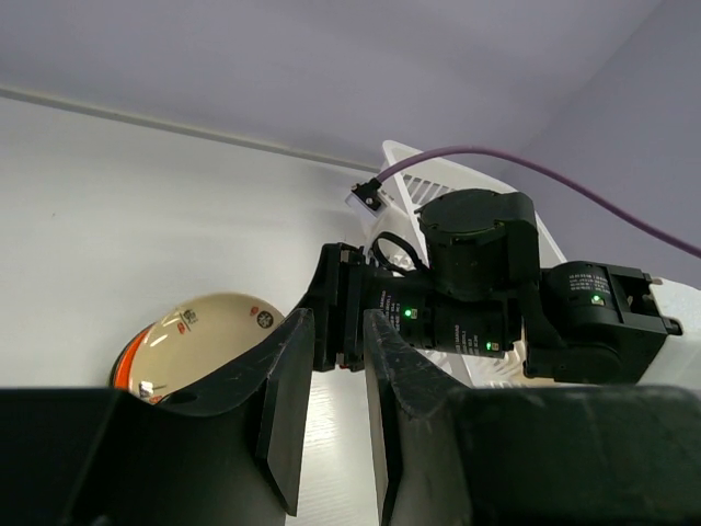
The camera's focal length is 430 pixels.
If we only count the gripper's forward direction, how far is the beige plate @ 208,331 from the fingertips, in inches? It's 5.5 in.
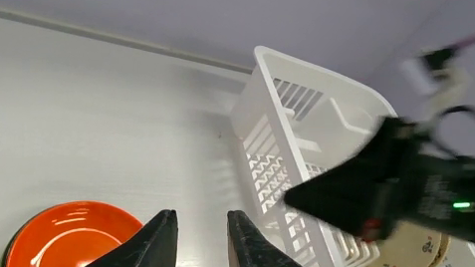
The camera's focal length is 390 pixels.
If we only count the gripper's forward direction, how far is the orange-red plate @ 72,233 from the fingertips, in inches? It's 5.3 in.
